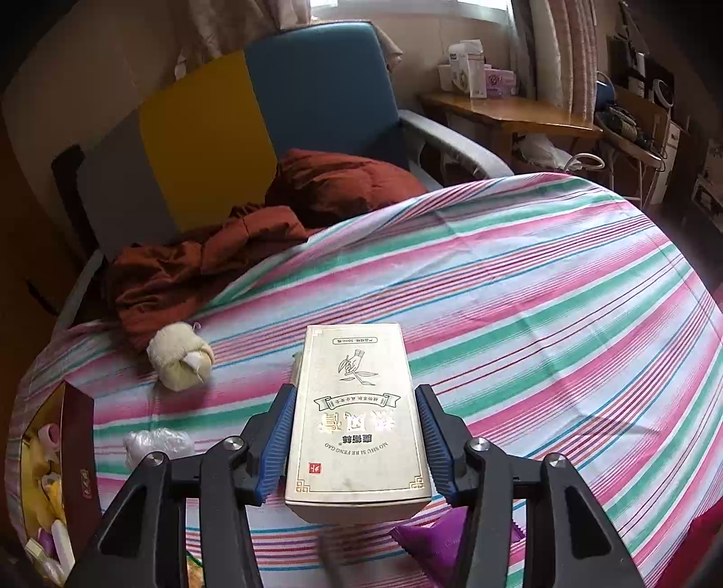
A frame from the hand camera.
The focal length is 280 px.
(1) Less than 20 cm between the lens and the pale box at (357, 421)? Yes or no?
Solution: yes
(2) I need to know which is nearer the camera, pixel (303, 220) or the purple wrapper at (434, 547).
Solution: the purple wrapper at (434, 547)
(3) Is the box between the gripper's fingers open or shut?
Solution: Shut
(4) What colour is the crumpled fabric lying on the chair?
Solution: Reddish brown
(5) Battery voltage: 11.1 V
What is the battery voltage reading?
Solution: 11.1 V
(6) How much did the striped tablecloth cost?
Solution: Can't tell from the photo
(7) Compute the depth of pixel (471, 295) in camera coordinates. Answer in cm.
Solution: 23.2 cm
